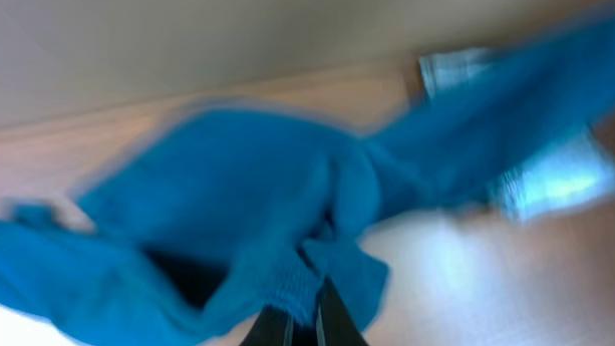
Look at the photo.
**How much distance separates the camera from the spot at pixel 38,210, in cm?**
39.2

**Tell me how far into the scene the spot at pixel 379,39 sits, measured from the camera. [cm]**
48.4

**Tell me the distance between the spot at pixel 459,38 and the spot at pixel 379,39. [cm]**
17.8

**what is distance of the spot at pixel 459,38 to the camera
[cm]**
56.1

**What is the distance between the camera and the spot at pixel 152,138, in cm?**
45.5

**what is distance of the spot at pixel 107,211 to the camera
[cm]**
40.1

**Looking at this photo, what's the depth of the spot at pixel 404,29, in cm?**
48.1

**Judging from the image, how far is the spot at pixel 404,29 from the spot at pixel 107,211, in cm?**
47.7

